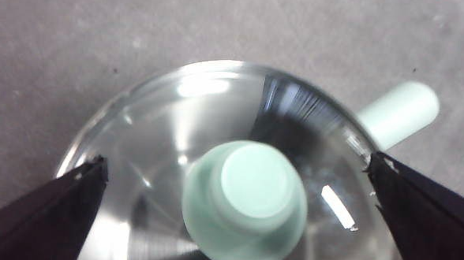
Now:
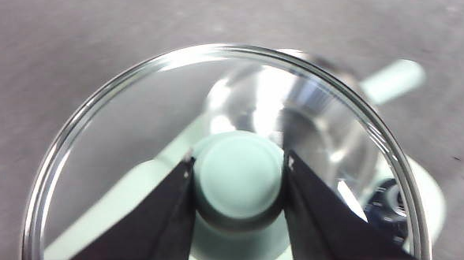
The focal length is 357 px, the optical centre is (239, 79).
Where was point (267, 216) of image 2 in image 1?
moved
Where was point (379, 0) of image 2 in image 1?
[350, 8]
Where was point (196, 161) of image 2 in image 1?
moved
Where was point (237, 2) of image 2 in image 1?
[166, 10]
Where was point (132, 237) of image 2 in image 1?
on the gripper
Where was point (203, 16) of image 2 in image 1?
[116, 28]
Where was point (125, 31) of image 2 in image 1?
out of view
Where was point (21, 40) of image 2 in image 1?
out of view
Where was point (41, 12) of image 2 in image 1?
out of view
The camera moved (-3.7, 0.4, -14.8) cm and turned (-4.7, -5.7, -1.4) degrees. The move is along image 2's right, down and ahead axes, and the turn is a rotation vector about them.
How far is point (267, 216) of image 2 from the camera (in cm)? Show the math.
In image 1: it moved, so can't triangulate
Estimated depth ≈ 10.4 cm
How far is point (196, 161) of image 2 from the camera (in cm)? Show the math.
In image 1: it moved, so can't triangulate
Estimated depth ≈ 11.1 cm
